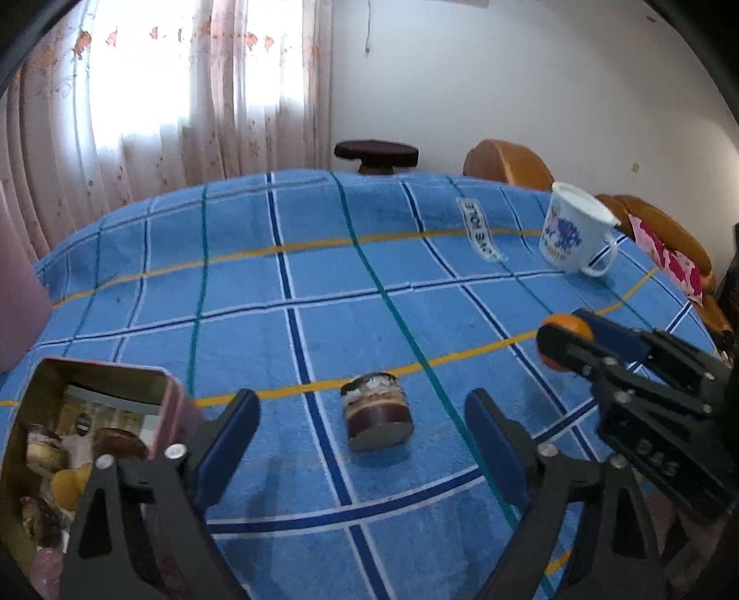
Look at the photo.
**Determine if the white mug sits right or left of the brown round cake-like snack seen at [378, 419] in the picture.**
Right

**Against the white mug, is the brown round cake-like snack farther from or nearer to the camera? Reply farther or closer.**
Closer

**Would the robot find the brown round cake-like snack too wide for its fingers, which open to 60 millimeters?**
No

**can you tell me if the brown round cake-like snack is down or up from the white mug in the picture?**
Down

